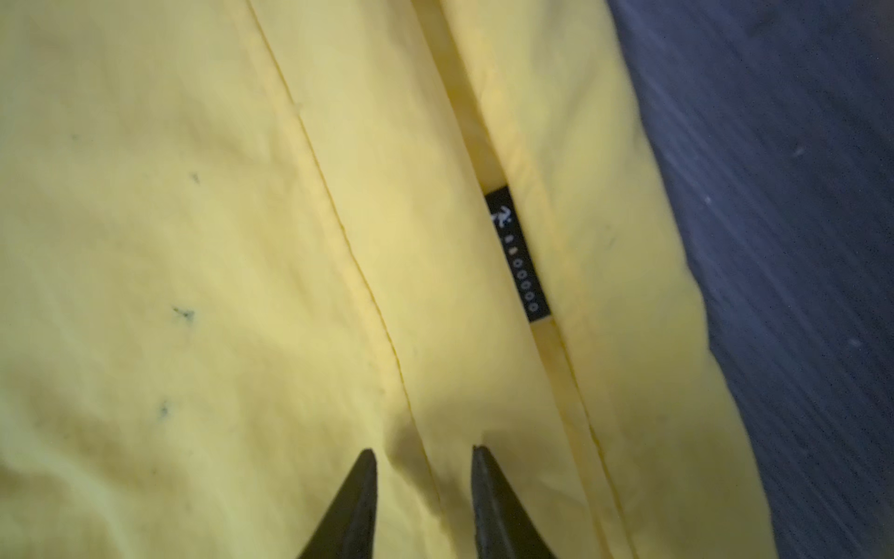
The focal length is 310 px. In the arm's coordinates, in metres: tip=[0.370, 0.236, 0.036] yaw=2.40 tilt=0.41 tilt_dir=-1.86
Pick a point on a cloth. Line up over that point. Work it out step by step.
Cloth: at (262, 309)
Where the gripper would land: (425, 458)
Error right in the picture ≈ -0.052 m
Error up in the picture ≈ 0.042 m
Picture right, in the arm's axes = (cos(yaw), sin(yaw)) = (cos(2.40), sin(2.40)) = (-0.737, 0.675)
Picture up, in the arm's axes = (-sin(yaw), cos(yaw)) = (-0.675, -0.737)
Move = error right × picture right + error up × picture up = -0.052 × (-0.737, 0.675) + 0.042 × (-0.675, -0.737) = (0.010, -0.066) m
New position = tip + move = (0.370, 0.236) + (0.010, -0.066) = (0.380, 0.170) m
Length of the move = √(0.010² + (-0.066)²) = 0.067 m
Already lined up (within 0.02 m)? 0.067 ≥ 0.02, so no
